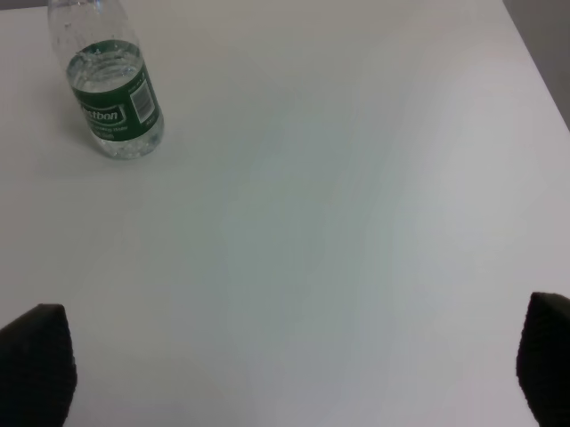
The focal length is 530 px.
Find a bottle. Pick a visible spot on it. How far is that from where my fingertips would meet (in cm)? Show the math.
Where the fingertips would meet: at (303, 354), depth: about 12.0 cm
Bottle: at (109, 89), depth: about 39.8 cm
Forward = object depth - fingertip depth = 39.8 - 12.0 = 27.8 cm
Right of the fingertips: about -13.2 cm
Down from the fingertips: about -12.5 cm
Straight-line distance = sqrt(forward^2 + right^2 + down^2) = sqrt(27.8^2 + (-13.2)^2 + (-12.5)^2) = 33.2 cm
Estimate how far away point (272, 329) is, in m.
0.347
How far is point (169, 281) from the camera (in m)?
0.376
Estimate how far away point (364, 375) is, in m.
0.329
